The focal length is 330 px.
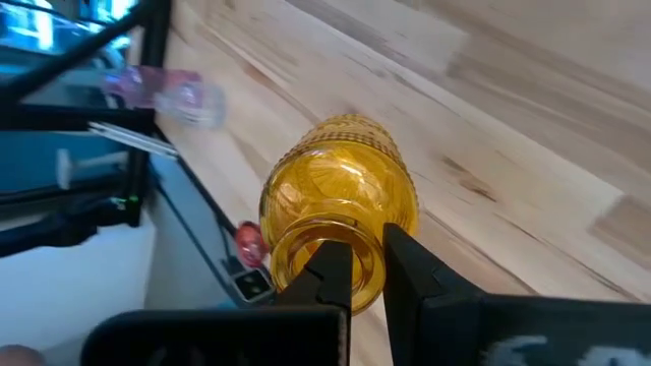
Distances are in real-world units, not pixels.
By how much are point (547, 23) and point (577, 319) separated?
248 mm

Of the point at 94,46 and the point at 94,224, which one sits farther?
the point at 94,224

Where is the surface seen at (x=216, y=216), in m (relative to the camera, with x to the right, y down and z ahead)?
(-0.190, 0.052, 0.539)

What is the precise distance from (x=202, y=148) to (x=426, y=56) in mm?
399

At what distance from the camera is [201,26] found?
1.649ft

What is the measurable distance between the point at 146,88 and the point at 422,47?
0.395 m

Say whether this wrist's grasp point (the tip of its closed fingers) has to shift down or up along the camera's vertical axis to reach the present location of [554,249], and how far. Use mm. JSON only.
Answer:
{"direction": "down", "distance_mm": 28}

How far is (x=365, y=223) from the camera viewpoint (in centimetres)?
10.1

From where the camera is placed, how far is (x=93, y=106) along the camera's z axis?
584 millimetres

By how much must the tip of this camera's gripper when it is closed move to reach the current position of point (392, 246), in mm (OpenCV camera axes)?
(5, -2, -21)

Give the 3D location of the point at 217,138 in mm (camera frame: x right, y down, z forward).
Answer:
(-178, -70, 510)

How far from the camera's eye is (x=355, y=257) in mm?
92

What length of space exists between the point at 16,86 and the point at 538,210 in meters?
0.690

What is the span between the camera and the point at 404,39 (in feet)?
0.939

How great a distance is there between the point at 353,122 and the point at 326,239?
0.077 meters

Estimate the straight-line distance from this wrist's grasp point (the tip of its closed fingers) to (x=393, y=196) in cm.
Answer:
1.9

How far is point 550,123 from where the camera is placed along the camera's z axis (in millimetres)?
223

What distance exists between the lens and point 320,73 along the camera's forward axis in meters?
0.354

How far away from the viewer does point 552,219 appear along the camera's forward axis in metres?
0.228

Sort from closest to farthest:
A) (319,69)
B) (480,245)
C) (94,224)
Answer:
(480,245), (319,69), (94,224)

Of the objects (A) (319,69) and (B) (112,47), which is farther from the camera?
(B) (112,47)

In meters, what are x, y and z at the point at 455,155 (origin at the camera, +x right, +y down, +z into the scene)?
(0.100, -0.024, 0.269)

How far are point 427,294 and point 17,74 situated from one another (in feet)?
2.217

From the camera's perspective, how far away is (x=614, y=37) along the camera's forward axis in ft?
0.645

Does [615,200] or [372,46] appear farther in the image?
[372,46]

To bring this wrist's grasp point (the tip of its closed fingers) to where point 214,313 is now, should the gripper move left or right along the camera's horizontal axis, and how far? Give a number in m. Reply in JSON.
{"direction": "left", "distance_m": 0.023}

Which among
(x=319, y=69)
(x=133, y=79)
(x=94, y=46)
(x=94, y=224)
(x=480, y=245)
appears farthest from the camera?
(x=94, y=224)
